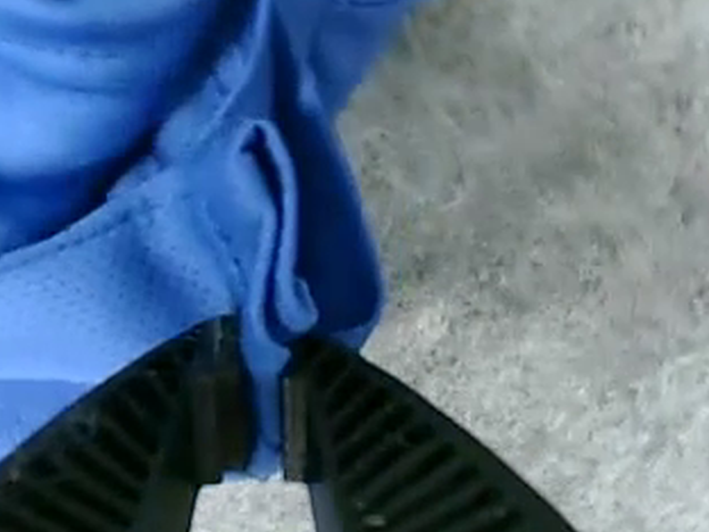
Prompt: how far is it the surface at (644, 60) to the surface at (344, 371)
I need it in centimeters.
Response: 7.1

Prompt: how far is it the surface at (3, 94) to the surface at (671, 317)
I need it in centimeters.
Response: 11.2

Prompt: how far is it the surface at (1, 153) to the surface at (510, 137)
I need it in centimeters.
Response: 7.7

